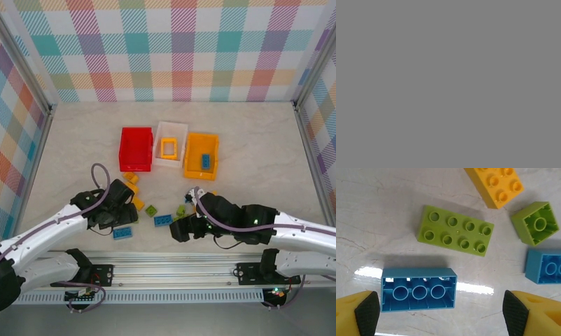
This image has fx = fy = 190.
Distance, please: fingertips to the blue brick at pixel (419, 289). The blue brick at pixel (419, 289) lies roughly 3.0 in from the fingertips.
